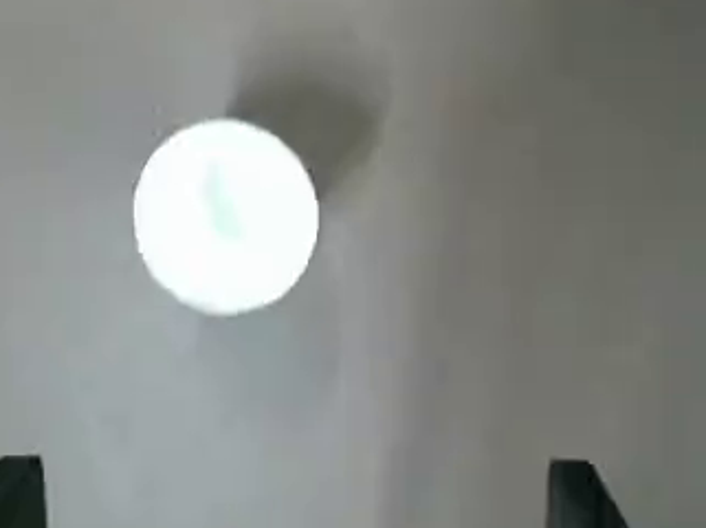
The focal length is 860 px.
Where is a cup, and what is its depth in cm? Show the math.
Location: (227, 214)
Endpoints: (182, 302), (267, 131)
Size in pixels = √((267 − 182)² + (302 − 131)²) = 191 px
Actual size ≈ 7.6 cm
Depth = focal length × actual size / size in pixels = 860 × 7.6 / 191 = 34.2 cm
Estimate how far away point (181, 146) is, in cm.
33.7
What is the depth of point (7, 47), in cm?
42.8
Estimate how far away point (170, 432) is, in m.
0.442
